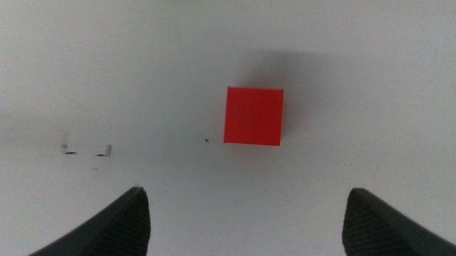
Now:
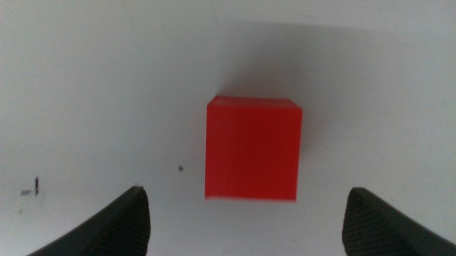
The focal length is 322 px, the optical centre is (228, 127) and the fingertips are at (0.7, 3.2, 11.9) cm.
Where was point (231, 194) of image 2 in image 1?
[240, 141]
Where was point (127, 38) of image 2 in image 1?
[178, 53]
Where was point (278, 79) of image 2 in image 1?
[272, 81]
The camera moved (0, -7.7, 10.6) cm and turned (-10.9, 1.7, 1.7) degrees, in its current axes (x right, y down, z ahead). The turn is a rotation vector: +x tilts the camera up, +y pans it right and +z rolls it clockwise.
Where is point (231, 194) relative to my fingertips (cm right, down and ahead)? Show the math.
Match in image 1: (240, 141)
Lens distortion: small
With the camera's turn undone = (240, 141) rotated by (10.9, -1.7, -1.7) degrees = (230, 79)
Disparity in y = 79 - 194 = -115 px
Pixels from centre = 79 - 127 = -48 px
Depth = (focal length × move down - pixels from centre × move ahead) / disparity = (322 × (-7.7) - (-48) × 10.6) / (-115) = (-2479.4 - (-508.8)) / (-115) = -1970.6 / (-115) = 17.1 cm
Right of the camera = (x - centre x) × depth / focal length = (231 - 228) × 17.1 / 322 = 0.2 cm
Down from the camera = (y - centre y) × depth / focal length = (194 - 127) × 17.1 / 322 = 3.6 cm
From the fingertips = (right, down, depth) - fingertips = (0.2, 3.6, 17.1) - (0.7, 3.2, 11.9) = (-0.5, 0.4, 5.2) cm
If I closed now, would that point be between the fingertips? no
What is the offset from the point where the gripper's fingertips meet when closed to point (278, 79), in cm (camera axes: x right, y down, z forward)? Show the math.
Match in image 1: (272, 81)
Lens distortion: small
With the camera's turn undone = (272, 81) rotated by (10.9, -1.7, -1.7) degrees = (262, 15)
Disparity in y = 15 - 79 = -64 px
Pixels from centre = 15 - 127 = -112 px
Depth = (focal length × move down - pixels from centre × move ahead) / disparity = (322 × (-7.7) - (-112) × 10.6) / (-64) = (-2479.4 - (-1187.2)) / (-64) = -1292.2 / (-64) = 20.2 cm
Right of the camera = (x - centre x) × depth / focal length = (278 - 228) × 20.2 / 322 = 3.1 cm
Down from the camera = (y - centre y) × depth / focal length = (79 - 127) × 20.2 / 322 = -3.0 cm
From the fingertips = (right, down, depth) - fingertips = (3.1, -3.0, 20.2) - (0.7, 3.2, 11.9) = (2.4, -6.2, 8.3) cm
If I closed now, would that point be between the fingertips? no
